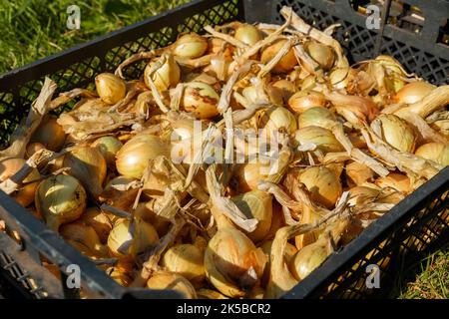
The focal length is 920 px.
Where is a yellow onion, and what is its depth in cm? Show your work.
Pixel: (233, 262)
Edge pixels: (224, 227), (242, 296)
Apparent span = √((242 - 224)² + (296 - 227)²) = 71 px
True span ≈ 7.0 cm
Distance from the camera = focal length · true span / apparent span = 920 · 7.0 / 71 = 90.7 cm
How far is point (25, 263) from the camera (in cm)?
85.5
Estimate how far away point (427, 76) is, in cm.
123.4
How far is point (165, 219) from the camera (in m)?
0.977
